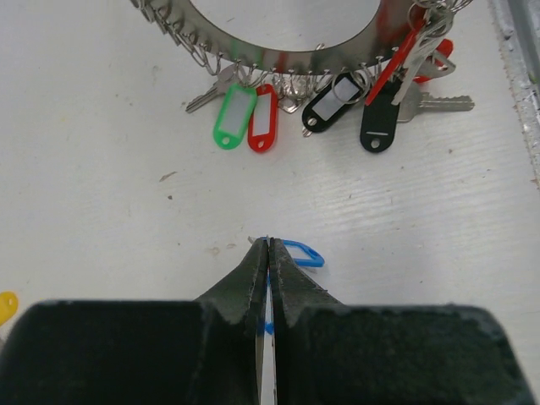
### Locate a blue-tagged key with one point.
(x=303, y=254)

